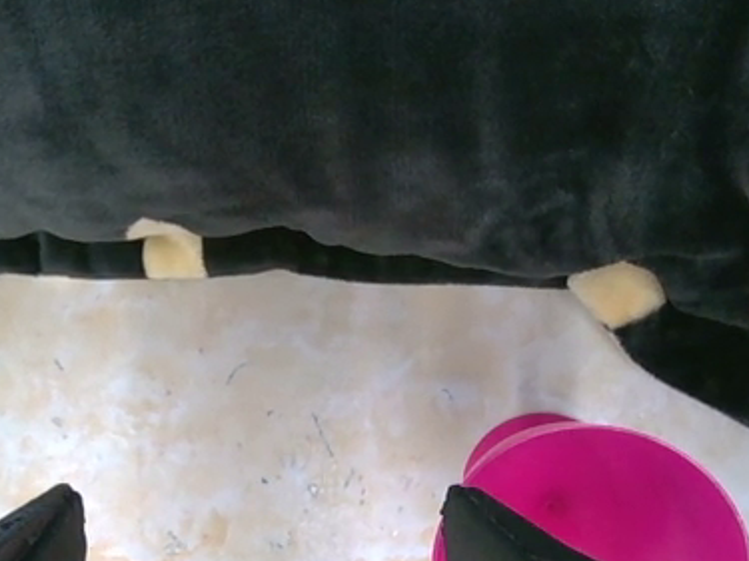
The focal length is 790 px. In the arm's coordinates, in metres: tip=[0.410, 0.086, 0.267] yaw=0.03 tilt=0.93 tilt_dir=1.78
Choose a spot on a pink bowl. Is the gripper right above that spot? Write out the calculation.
Pink bowl: pixel (614, 492)
Where the gripper would land: (391, 452)
Offset right in the image ≈ 0.076 m
Offset up in the image ≈ -0.004 m
Image right, in the arm's axes = (cos(yaw), sin(yaw)) = (cos(0.03), sin(0.03)) = (1.000, 0.030)
Image up, in the arm's axes = (-sin(yaw), cos(yaw)) = (-0.030, 1.000)
Move = offset right · image right + offset up · image up = 0.076 · (1.000, 0.030) + (-0.004) · (-0.030, 1.000) = (0.076, -0.002) m
Target = tip + move = (0.410, 0.086) + (0.076, -0.002) = (0.486, 0.084) m
Distance to move = √(0.076² + (-0.002)²) = 0.076 m
Lined up (within 0.02 m)? 0.076 ≥ 0.02, so no
